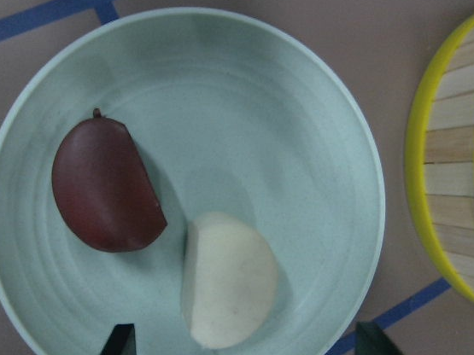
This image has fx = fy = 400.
If the brown bun at pixel (103, 192) were pulled directly toward the cream bun at pixel (228, 282), would it move to the right or left in the image? Answer: right
Which half of the photo could you skip when looking for the brown bun at pixel (103, 192), left or right? Answer: right
